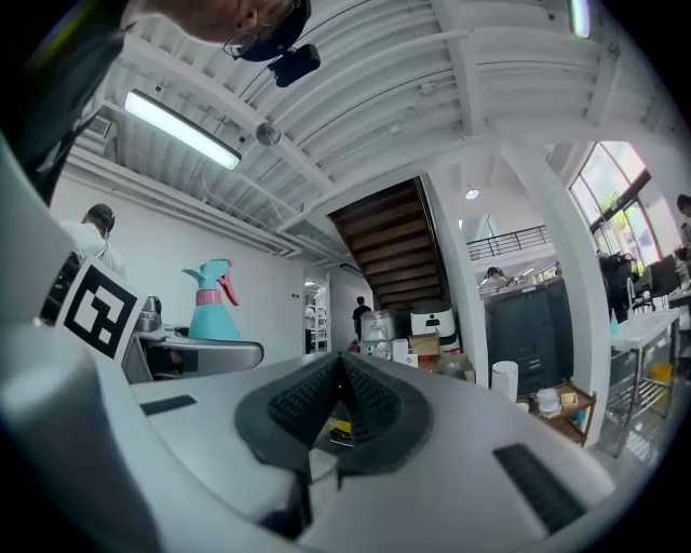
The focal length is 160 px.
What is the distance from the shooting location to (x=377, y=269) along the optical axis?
9.089 ft

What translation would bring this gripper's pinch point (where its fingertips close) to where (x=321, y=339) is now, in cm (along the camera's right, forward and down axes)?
(-55.4, 346.5, 147.4)

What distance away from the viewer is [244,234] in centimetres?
240.2

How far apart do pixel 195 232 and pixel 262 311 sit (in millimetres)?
1661

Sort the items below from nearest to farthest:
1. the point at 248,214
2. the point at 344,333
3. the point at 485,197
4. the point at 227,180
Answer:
1. the point at 227,180
2. the point at 248,214
3. the point at 344,333
4. the point at 485,197

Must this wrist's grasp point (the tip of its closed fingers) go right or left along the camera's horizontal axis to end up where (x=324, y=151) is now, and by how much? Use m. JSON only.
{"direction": "left", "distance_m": 0.213}

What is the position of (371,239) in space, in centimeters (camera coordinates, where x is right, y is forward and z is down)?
(40.3, 242.9, -52.4)

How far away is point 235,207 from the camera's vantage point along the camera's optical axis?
6.688 feet

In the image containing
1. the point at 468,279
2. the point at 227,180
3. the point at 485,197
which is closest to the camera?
the point at 468,279

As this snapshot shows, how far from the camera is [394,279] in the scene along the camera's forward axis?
9.212 feet

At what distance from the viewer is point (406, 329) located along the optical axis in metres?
2.398

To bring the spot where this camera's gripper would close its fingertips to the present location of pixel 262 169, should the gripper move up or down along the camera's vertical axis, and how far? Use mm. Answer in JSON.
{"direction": "up", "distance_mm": 1237}

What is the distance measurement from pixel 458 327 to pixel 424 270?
1.045 meters

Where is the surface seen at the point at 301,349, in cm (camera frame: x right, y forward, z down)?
(-86.1, 297.1, 149.5)

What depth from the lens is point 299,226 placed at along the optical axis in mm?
2616

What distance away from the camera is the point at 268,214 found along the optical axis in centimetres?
229.9

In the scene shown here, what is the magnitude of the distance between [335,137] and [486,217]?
7617mm

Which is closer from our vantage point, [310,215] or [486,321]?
[486,321]

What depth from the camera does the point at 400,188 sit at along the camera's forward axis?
1825 millimetres

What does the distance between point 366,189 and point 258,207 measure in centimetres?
157.9

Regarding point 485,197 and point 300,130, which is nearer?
point 300,130

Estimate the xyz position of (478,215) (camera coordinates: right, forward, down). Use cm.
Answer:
(551.5, 540.8, -240.4)

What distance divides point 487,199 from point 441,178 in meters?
6.074

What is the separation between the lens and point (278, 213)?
2.085m

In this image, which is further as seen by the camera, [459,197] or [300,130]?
[459,197]

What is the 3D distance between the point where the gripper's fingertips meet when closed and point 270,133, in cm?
147.8

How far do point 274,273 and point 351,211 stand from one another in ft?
5.903
